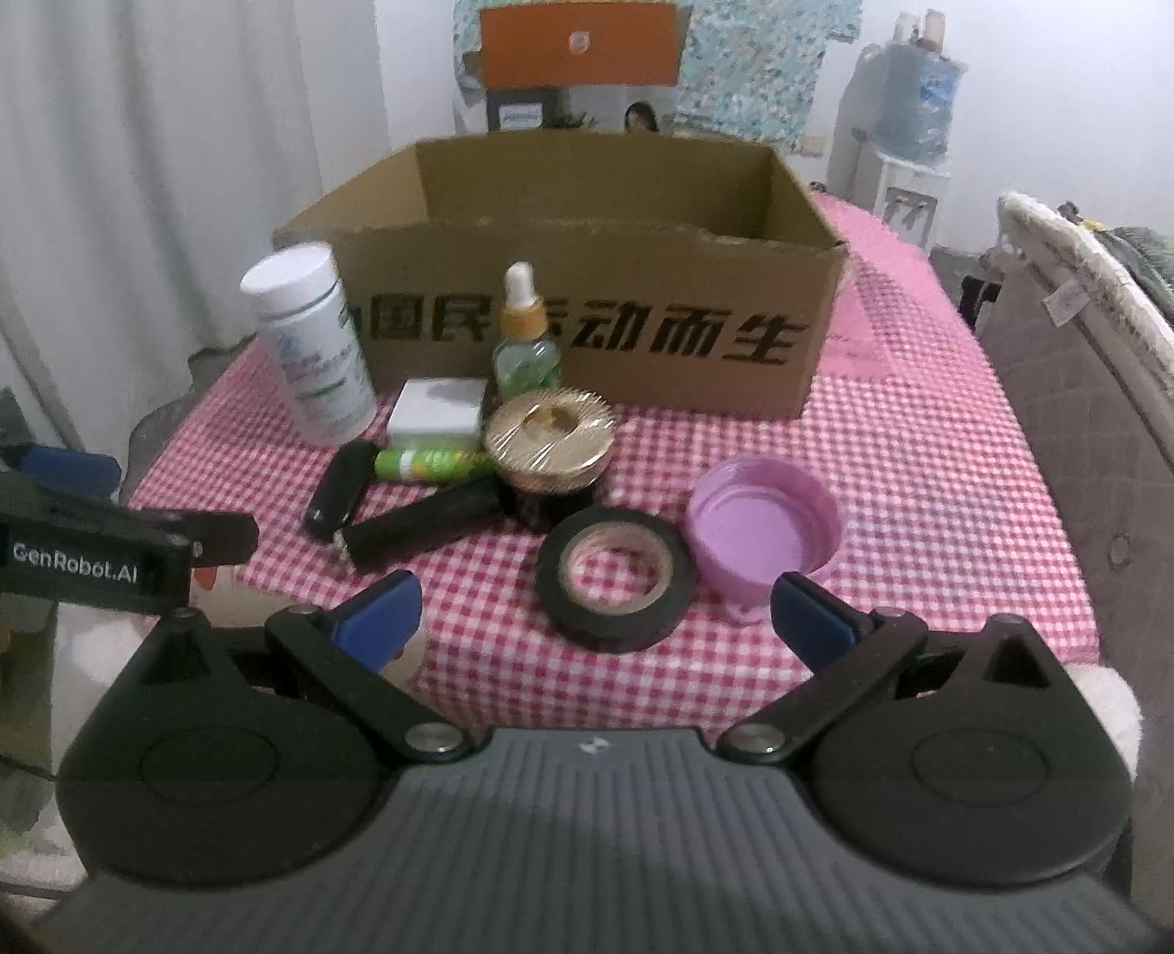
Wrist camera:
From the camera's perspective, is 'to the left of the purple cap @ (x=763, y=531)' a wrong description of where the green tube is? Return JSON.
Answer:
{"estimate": "no"}
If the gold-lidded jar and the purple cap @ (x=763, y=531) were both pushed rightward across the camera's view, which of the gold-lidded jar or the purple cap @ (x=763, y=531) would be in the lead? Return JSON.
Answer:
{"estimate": "the purple cap"}
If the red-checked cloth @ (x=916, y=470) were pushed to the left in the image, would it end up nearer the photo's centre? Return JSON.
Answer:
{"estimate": "yes"}
